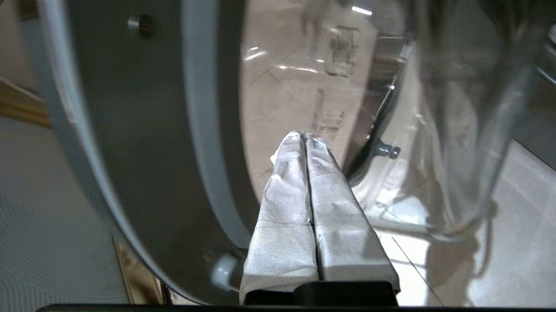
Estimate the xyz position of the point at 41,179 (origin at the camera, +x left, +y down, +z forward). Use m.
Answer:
(0.988, 0.079, 1.171)

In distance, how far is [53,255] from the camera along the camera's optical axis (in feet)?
3.352

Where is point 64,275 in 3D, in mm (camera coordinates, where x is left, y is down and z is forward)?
(765, 417, 1010)

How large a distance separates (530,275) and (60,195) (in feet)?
5.225

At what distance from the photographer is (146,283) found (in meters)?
1.130

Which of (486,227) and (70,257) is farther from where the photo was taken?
(70,257)

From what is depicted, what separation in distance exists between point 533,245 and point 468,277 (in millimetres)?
154

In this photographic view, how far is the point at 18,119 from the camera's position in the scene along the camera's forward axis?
1.279 metres

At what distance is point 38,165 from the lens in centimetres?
120.2

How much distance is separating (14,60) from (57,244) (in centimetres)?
78.0

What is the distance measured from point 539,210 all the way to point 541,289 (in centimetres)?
17.1

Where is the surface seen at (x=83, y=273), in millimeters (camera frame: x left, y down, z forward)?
(731, 430, 1057)

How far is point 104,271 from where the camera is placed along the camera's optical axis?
1113 millimetres

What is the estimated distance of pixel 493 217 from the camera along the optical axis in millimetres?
669

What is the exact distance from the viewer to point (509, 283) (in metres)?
0.631

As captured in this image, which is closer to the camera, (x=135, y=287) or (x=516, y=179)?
(x=516, y=179)

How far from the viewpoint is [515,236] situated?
0.642 m

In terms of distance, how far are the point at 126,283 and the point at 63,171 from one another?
0.593 metres

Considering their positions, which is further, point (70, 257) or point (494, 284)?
point (70, 257)

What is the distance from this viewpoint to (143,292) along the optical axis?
1119 mm

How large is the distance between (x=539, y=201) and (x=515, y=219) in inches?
2.50
